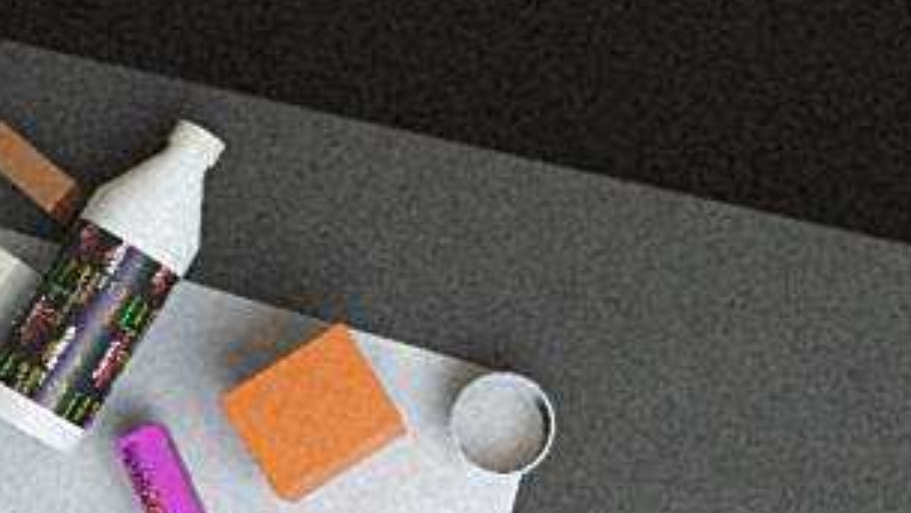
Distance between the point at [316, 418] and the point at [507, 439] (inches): 5.4 in
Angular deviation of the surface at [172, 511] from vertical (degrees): 90°
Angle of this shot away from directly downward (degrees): 10°
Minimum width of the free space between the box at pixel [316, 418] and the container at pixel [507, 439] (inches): 1.0 in
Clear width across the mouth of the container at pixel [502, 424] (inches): 2.1 in
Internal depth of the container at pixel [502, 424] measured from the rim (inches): 1.4 in
